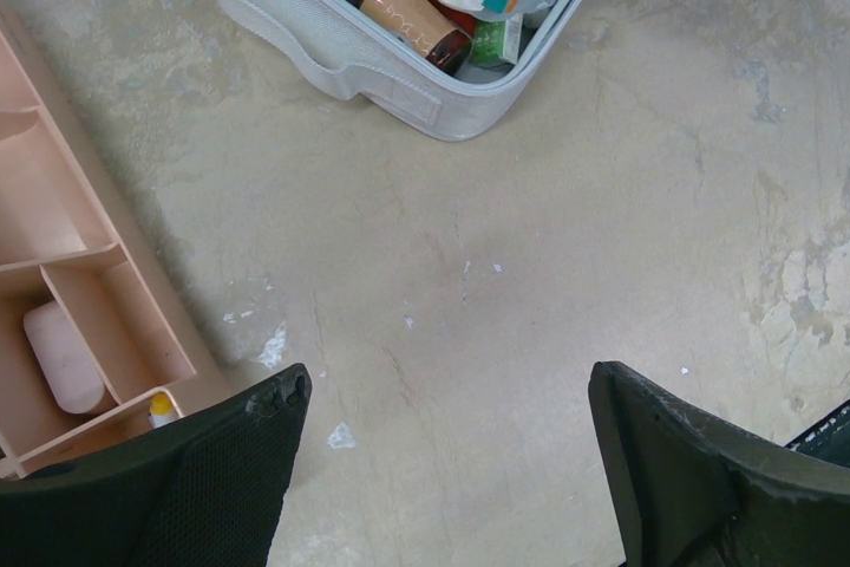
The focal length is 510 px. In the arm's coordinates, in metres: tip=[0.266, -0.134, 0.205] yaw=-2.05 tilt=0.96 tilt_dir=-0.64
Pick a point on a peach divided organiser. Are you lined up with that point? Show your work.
Peach divided organiser: pixel (50, 238)
Going straight down, the gripper lands at: (408, 358)
Error right in the picture ~ -0.195 m
Error up in the picture ~ 0.065 m
Picture right, in the arm's axes = (cos(yaw), sin(yaw)) = (cos(-2.05), sin(-2.05)) = (-0.461, -0.887)
Picture up, in the arm's axes = (-sin(yaw), cos(yaw)) = (0.887, -0.461)
Move = error right * picture right + error up * picture up = -0.195 * (-0.461, -0.887) + 0.065 * (0.887, -0.461) = (0.148, 0.143) m
Target = tip + move = (0.266, -0.134) + (0.148, 0.143) = (0.414, 0.009) m
Distance to move = sqrt(0.148**2 + 0.143**2) = 0.206 m
Lined up (within 0.02 m)? 0.206 >= 0.02, so no
